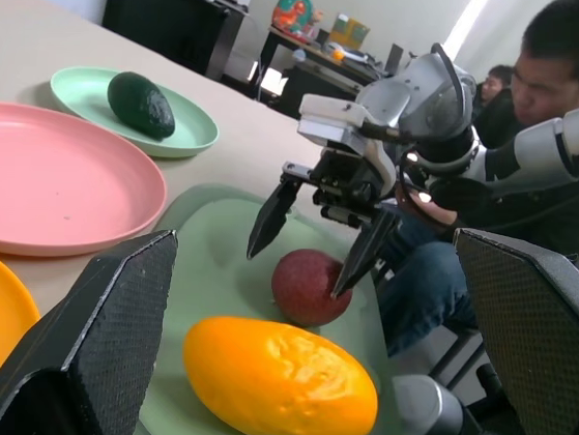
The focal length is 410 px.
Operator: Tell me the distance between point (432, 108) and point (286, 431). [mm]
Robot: It's about 266 millimeters.
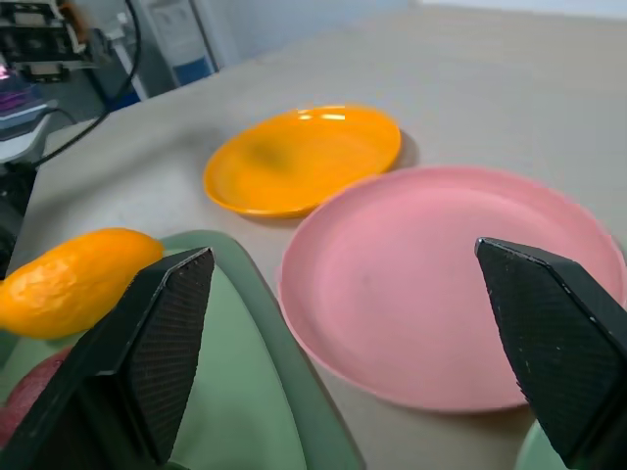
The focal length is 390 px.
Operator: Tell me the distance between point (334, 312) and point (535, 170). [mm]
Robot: It's about 205 millimeters.
